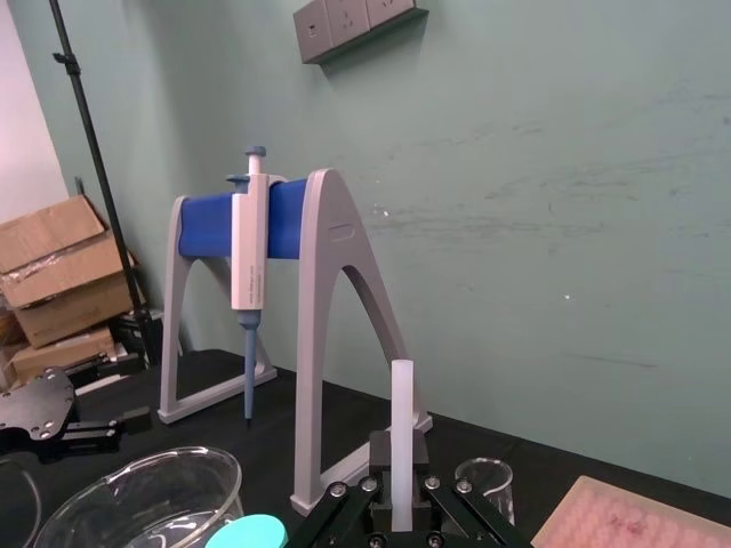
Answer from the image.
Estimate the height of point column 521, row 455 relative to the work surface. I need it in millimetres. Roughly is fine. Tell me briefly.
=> It's 0 mm up.
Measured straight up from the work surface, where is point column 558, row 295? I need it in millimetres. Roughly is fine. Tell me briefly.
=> Its height is 69 mm.
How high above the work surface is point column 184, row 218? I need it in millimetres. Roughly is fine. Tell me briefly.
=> Its height is 249 mm.
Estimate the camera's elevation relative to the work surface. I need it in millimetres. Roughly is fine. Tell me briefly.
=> The camera is at 251 mm.
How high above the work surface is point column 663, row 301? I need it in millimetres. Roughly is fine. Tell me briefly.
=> Its height is 70 mm.
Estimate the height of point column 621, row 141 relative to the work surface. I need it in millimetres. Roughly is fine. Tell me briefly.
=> Its height is 268 mm.
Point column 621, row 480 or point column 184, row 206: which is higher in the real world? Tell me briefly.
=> It's point column 184, row 206.
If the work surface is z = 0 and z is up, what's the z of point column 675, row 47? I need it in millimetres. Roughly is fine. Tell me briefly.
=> Its height is 356 mm.
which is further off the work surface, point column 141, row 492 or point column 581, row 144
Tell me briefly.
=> Point column 581, row 144 is higher.
